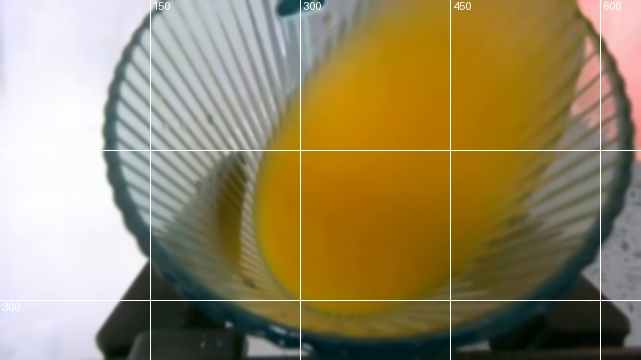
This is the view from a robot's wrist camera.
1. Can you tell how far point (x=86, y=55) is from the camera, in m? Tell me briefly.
In camera coordinates, point (x=86, y=55) has a depth of 0.284 metres.
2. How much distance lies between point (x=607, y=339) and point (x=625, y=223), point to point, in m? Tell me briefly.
The straight-line distance between point (x=607, y=339) and point (x=625, y=223) is 0.140 metres.
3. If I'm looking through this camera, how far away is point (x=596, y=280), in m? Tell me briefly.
Measured from the camera, point (x=596, y=280) is 0.174 metres away.
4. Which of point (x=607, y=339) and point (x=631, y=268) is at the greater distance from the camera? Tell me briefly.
Between point (x=607, y=339) and point (x=631, y=268), the more distant from the lens is point (x=631, y=268).
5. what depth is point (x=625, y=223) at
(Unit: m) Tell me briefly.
The z-distance from the camera to point (x=625, y=223) is 0.165 metres.
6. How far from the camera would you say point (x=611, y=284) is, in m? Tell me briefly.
The range from the camera to point (x=611, y=284) is 0.170 metres.
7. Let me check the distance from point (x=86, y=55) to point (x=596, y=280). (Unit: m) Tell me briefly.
As the crow flies, point (x=86, y=55) to point (x=596, y=280) is 0.407 metres.
